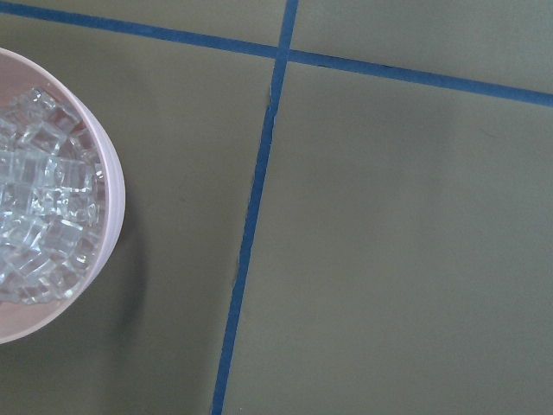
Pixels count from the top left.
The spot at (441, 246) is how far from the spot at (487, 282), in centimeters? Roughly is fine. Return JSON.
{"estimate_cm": 5}
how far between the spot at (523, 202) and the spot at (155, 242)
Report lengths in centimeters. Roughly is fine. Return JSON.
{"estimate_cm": 32}
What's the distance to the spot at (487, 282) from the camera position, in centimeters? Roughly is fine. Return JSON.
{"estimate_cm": 34}
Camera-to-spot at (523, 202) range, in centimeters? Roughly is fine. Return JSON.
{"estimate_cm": 34}
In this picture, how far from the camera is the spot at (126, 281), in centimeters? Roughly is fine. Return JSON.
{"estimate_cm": 36}
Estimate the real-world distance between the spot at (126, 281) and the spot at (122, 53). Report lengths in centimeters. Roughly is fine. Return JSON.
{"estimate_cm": 20}
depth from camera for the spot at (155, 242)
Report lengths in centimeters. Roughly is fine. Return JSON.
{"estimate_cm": 35}
